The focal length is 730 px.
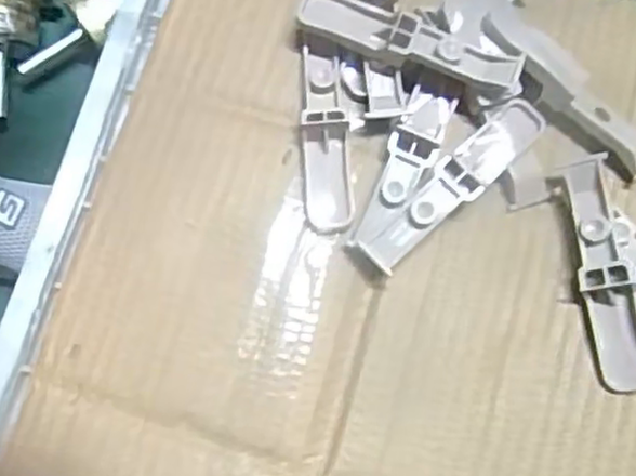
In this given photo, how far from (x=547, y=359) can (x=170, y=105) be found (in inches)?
8.06

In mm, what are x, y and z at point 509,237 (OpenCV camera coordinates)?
(86, 0, 337)

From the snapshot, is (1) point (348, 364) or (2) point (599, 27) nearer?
(1) point (348, 364)

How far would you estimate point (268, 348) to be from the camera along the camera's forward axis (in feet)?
1.04

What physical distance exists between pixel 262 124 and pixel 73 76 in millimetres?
391

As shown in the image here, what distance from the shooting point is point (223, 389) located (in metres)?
0.31

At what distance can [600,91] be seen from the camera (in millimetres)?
346

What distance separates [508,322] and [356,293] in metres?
0.07

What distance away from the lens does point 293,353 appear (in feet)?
1.04

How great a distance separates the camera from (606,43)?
14.25 inches

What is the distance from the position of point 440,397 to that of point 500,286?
2.23 inches

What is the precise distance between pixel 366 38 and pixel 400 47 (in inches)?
0.67

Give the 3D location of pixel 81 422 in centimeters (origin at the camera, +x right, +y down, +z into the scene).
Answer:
(-10.0, 7.8, 30.5)

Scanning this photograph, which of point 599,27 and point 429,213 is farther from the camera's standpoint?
point 599,27

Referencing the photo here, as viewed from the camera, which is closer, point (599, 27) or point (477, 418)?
point (477, 418)

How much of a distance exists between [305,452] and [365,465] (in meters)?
0.03

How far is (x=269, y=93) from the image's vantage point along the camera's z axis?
1.135ft

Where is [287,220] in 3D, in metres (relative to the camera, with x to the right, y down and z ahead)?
(-0.014, -0.008, 0.329)

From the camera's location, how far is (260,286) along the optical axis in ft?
1.06

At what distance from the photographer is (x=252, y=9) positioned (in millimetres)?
356

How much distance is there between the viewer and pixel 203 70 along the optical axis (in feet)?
1.13
